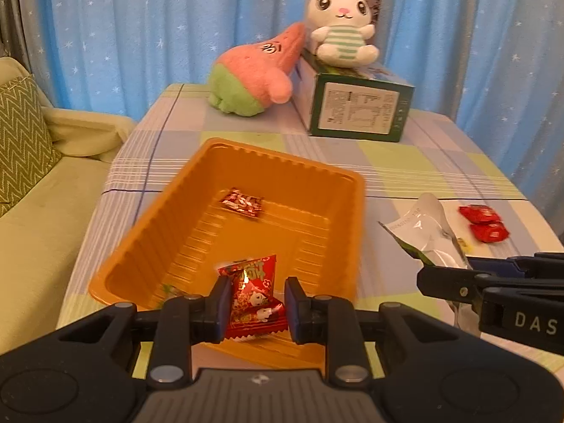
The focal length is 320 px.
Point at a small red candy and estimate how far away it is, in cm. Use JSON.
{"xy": [242, 202], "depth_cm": 40.3}
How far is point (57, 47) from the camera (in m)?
0.95
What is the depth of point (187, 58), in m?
0.90
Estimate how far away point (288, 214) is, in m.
0.42
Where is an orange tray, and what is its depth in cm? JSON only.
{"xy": [166, 230], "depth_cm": 32.3}
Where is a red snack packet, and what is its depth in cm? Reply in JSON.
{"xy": [253, 298], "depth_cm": 14.5}
